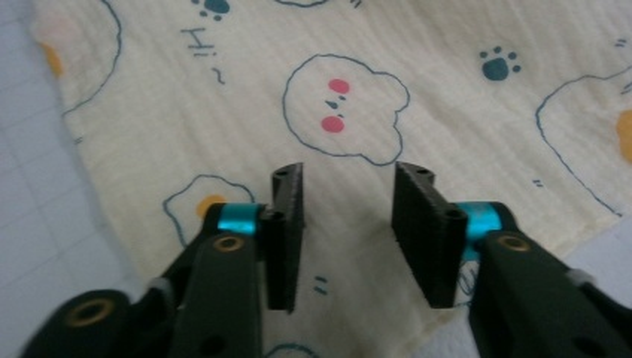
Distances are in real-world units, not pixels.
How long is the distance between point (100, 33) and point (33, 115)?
0.048 m

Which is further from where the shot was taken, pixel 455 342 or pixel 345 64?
pixel 345 64

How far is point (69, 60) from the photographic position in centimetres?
13.7

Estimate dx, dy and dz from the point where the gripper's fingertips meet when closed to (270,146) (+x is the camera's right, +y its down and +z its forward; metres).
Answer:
(-0.026, -0.018, 0.010)

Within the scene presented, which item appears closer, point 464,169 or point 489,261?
point 489,261

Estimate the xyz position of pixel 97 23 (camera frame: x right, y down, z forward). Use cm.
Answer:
(-10.1, -7.2, 14.9)

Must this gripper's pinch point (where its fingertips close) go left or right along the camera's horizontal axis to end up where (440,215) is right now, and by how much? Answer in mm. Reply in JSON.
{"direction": "right", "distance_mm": 18}

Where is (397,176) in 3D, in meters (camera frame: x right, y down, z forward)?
(0.023, -0.001, 0.093)

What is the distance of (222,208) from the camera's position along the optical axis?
80 mm

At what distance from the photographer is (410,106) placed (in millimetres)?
137

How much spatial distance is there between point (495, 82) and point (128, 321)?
0.529 feet

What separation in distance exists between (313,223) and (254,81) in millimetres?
68

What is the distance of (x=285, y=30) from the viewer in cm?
15.4

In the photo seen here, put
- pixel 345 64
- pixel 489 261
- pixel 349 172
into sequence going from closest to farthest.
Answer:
pixel 489 261
pixel 349 172
pixel 345 64

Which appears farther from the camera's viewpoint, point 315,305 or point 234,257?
point 315,305

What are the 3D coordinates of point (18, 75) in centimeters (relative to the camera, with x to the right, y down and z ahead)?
(-12.1, -4.2, 13.1)

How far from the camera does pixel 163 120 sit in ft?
0.411

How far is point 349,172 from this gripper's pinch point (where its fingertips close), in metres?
0.012

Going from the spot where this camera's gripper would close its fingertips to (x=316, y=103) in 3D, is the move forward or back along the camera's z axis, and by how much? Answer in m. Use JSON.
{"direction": "forward", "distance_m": 0.022}

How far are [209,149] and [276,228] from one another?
6.2 cm

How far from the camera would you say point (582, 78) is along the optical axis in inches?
5.96

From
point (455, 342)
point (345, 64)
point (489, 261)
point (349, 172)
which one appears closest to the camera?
point (489, 261)

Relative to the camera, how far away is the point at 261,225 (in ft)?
0.242

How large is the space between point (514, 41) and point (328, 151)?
0.108 m

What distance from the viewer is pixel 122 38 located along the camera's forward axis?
0.145m

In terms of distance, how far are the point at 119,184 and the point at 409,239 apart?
97mm

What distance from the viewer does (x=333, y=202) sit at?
0.374ft
